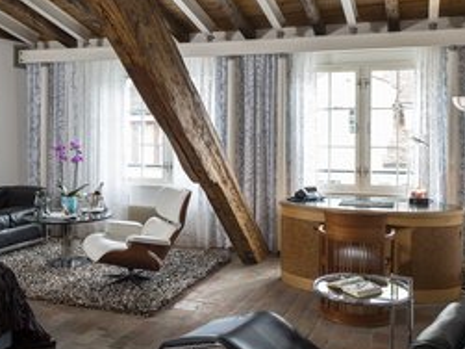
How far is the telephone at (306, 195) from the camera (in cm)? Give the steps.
Opposite edges: (290, 197), (323, 196)
Physical size parallel to the image plane ≈ 30.2 cm
Size in pixels = √((323 - 290)² + (197 - 196)²) = 33 px
Focal length ≈ 540 px
Depth = focal length × physical size / size in pixels = 540 × 30.2 / 33 = 494.2 cm
